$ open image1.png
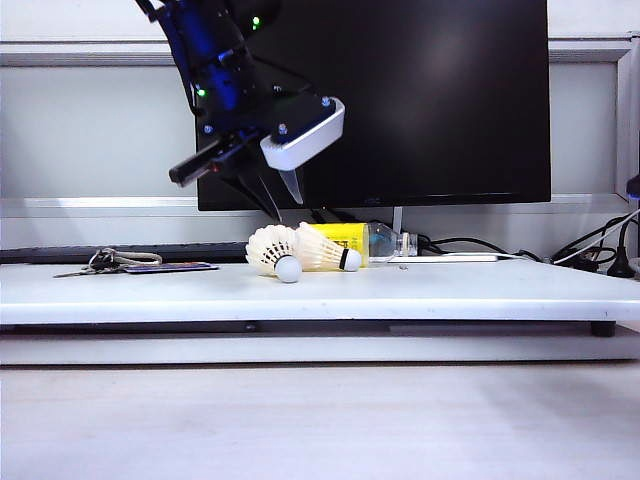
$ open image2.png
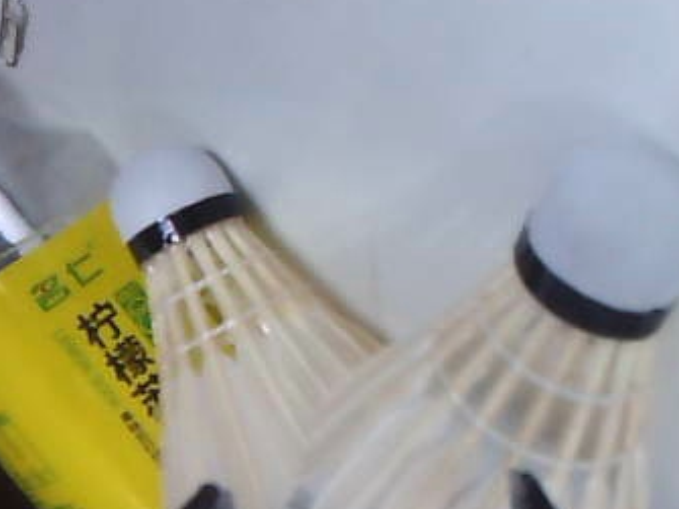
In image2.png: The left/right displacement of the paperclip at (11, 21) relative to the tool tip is 4.3 in to the left.
